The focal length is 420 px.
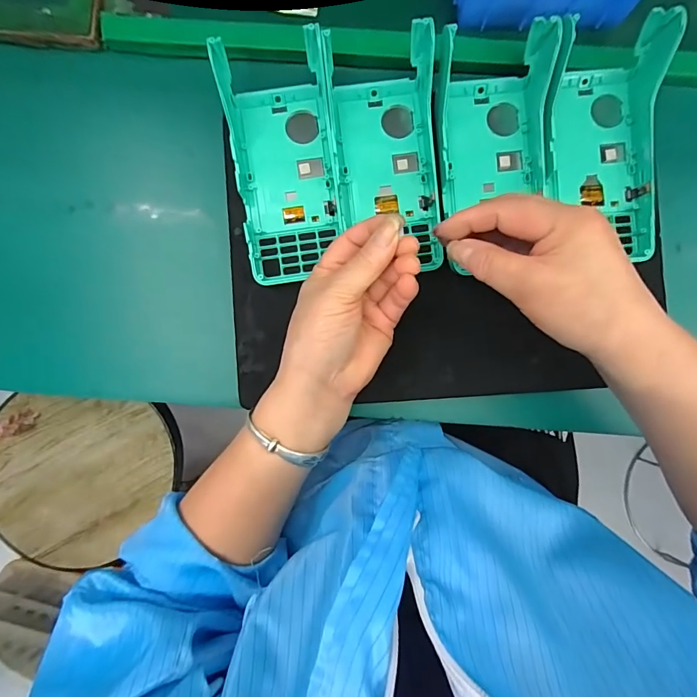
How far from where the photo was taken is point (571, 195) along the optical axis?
0.331 metres

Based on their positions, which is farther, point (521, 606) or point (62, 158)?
point (62, 158)

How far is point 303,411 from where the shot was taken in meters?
0.262

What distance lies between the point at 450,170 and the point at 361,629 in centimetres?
31.2

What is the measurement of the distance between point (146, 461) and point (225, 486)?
1.315 ft

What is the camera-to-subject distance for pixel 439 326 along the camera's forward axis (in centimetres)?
33.2

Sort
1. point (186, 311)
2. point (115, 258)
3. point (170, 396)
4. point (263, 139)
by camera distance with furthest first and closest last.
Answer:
point (186, 311) > point (115, 258) > point (170, 396) > point (263, 139)

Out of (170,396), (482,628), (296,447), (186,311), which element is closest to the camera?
(482,628)

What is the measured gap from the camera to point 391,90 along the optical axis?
334 millimetres

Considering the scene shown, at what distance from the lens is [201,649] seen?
0.744ft

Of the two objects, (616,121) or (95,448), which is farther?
(95,448)

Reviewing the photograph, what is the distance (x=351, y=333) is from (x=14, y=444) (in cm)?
61.4

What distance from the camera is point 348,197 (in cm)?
33.2

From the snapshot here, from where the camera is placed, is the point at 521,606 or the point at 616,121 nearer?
the point at 521,606

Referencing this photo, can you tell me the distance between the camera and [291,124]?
33.4 centimetres

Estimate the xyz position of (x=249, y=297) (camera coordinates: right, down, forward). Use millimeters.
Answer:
(-80, -41, 337)

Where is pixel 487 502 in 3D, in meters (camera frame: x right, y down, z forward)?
(0.081, 0.090, 0.244)

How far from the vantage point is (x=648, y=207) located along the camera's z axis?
1.047 ft

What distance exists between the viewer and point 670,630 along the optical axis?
7.54 inches

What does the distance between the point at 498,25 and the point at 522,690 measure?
1.405 feet

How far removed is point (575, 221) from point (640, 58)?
0.217 meters

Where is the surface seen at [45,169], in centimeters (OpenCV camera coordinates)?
(-33.8, -19.9, 46.5)

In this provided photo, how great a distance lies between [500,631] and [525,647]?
0.013 metres
